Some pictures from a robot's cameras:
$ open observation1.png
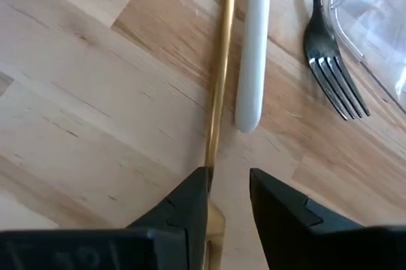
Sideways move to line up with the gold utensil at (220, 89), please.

Left: 0.5 cm.

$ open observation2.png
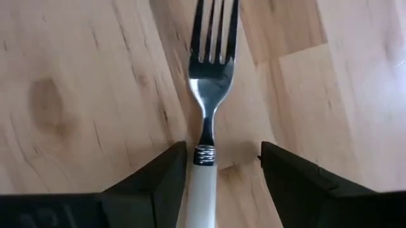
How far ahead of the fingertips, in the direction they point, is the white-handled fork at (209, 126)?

About 0.5 cm.

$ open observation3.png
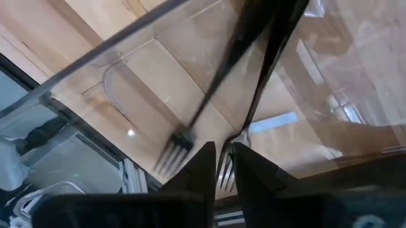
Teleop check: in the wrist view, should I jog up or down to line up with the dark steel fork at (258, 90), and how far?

Up: 2.0 cm.

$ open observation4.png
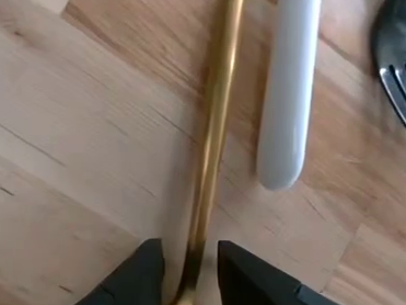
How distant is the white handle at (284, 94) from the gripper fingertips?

About 5.4 cm.

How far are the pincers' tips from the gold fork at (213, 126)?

About 3.8 cm.

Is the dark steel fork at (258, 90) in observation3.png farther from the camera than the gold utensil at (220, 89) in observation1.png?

Yes.

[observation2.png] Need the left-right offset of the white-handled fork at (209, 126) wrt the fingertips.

Left: 0.9 cm.

